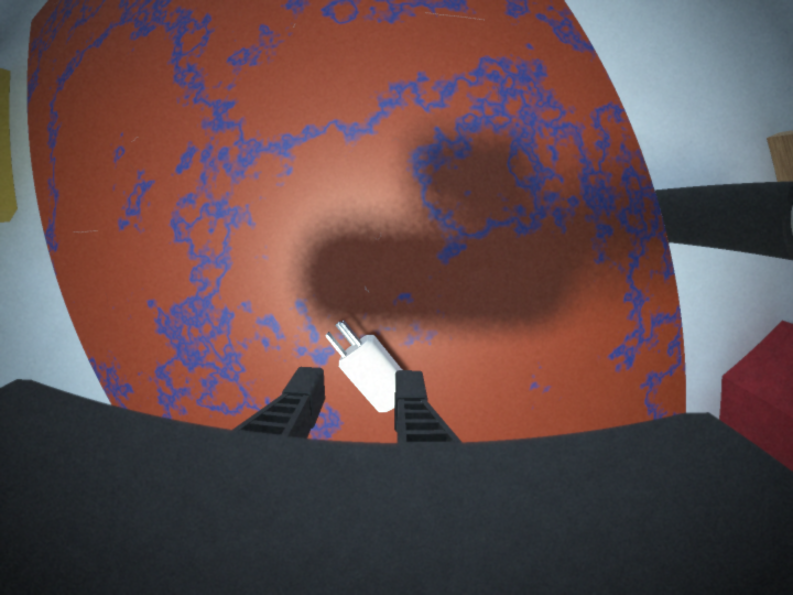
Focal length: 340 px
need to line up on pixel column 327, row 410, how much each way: 3.9 centimetres to the left and 8.1 centimetres down
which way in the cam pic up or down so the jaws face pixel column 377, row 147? up
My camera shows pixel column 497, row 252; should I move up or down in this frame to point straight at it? up
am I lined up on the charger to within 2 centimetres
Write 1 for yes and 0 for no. 0
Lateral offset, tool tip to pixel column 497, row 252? 7.9 centimetres to the right
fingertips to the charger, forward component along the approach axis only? around 9.7 centimetres
